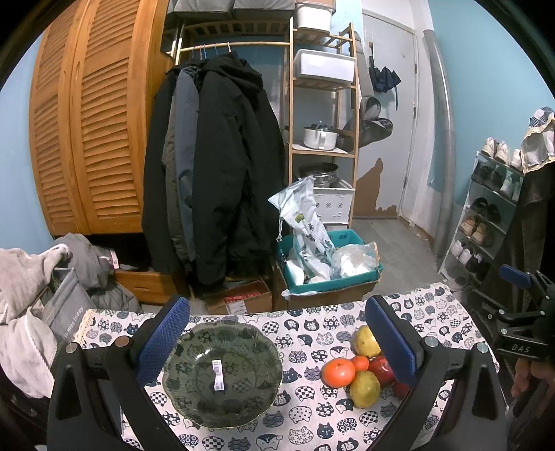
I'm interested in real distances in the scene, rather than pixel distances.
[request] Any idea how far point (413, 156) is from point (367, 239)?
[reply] Roughly 0.944 metres
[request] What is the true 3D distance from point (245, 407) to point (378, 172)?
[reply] Roughly 1.903 metres
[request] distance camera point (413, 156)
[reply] Roughly 1.581 metres
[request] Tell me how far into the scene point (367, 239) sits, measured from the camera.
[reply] Roughly 1.592 metres
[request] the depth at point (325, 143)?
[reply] Roughly 0.815 metres
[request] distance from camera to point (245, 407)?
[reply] Roughly 0.307 metres
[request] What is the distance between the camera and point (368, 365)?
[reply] Roughly 0.357 metres
